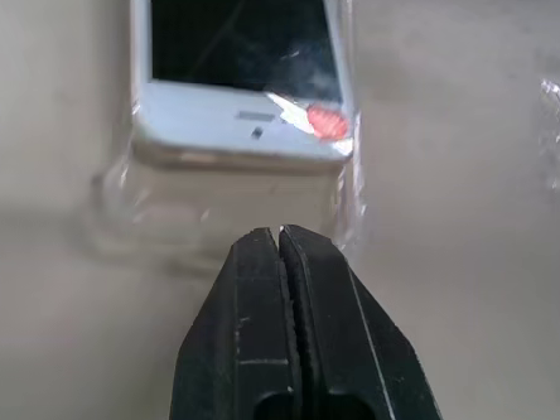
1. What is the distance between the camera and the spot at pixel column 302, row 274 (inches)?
2.9 inches
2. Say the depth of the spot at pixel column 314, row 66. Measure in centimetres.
12.4 centimetres
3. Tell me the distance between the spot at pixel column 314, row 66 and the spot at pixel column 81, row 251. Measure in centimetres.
7.1 centimetres
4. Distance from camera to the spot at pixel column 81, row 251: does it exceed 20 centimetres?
Nope
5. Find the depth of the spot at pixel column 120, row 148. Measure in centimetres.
11.4 centimetres
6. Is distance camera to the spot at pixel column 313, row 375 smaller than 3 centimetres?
Nope
